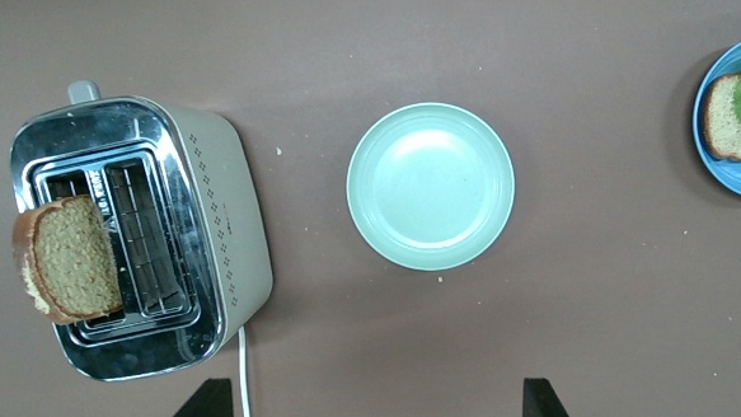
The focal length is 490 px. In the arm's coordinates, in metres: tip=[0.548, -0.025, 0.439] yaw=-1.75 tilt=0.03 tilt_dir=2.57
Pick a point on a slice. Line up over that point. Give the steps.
Slice: pixel (70, 254)
Spot straight below the gripper: (407, 210)
Offset right in the picture ≈ -0.280 m
Offset up in the picture ≈ -0.004 m
Picture right, in the arm's axes = (cos(yaw), sin(yaw)) = (cos(-1.75), sin(-1.75)) = (-0.178, -0.984)
Picture up, in the arm's axes = (-sin(yaw), cos(yaw)) = (0.984, -0.178)
Move = offset right · picture right + offset up · picture up = -0.280 · (-0.178, -0.984) + (-0.004) · (0.984, -0.178) = (0.046, 0.276) m
New position = tip + move = (0.548, -0.025) + (0.046, 0.276) = (0.594, 0.251) m
Distance to move = √(0.046² + 0.276²) = 0.280 m
Already lined up (within 0.02 m)? 0.280 ≥ 0.02, so no
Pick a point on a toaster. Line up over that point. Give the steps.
Toaster: pixel (216, 211)
Spot straight below the gripper: (407, 210)
Offset right in the picture ≈ -0.178 m
Offset up in the picture ≈ 0.022 m
Picture right, in the arm's axes = (cos(yaw), sin(yaw)) = (cos(-1.75), sin(-1.75)) = (-0.178, -0.984)
Picture up, in the arm's axes = (-sin(yaw), cos(yaw)) = (0.984, -0.178)
Move = offset right · picture right + offset up · picture up = -0.178 · (-0.178, -0.984) + 0.022 · (0.984, -0.178) = (0.053, 0.171) m
New position = tip + move = (0.548, -0.025) + (0.053, 0.171) = (0.601, 0.146) m
Distance to move = √(0.053² + 0.171²) = 0.179 m
Already lined up (within 0.02 m)? 0.179 ≥ 0.02, so no
